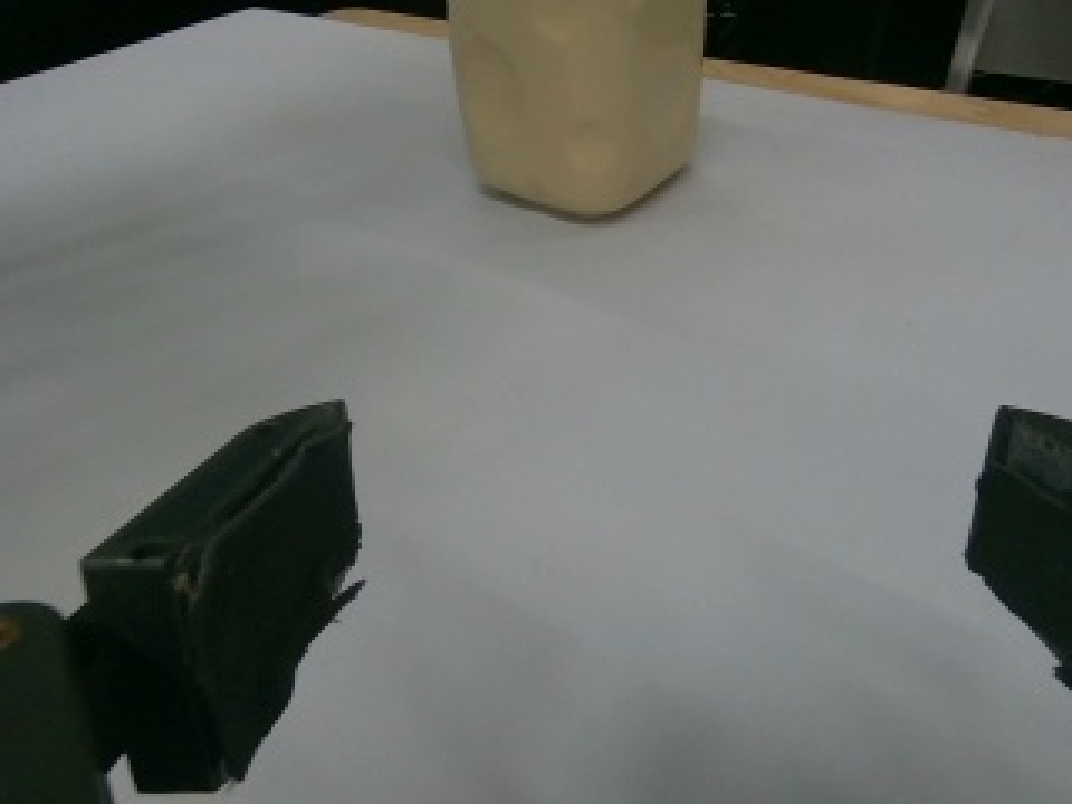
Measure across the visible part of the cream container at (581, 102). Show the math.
Physical size ≈ 9.9 cm
Edges: (460, 110), (698, 110)
Size in the image = 698 − 460 = 238 px
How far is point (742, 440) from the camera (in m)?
0.204
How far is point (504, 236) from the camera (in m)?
0.297
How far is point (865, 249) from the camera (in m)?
0.275
